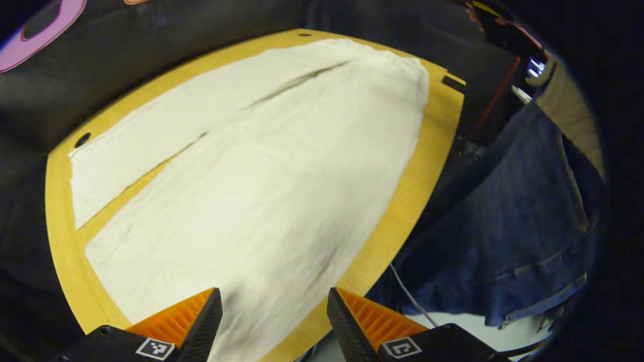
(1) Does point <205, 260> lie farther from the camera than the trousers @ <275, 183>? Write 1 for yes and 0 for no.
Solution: 0
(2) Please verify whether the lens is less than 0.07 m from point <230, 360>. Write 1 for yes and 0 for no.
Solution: 0
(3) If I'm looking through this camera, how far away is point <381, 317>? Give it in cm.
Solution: 9.6
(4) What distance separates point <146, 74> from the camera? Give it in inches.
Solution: 16.4
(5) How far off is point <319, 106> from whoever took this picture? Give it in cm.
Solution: 34.4
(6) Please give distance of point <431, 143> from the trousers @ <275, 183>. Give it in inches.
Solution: 9.8
